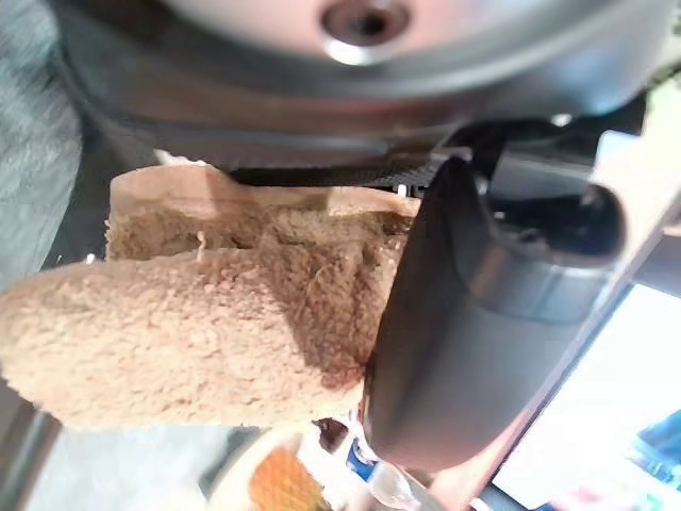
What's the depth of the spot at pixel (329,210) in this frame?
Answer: 102 millimeters
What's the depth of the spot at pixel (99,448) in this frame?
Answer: 322 millimeters
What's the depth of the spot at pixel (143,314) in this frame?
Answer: 92 millimeters
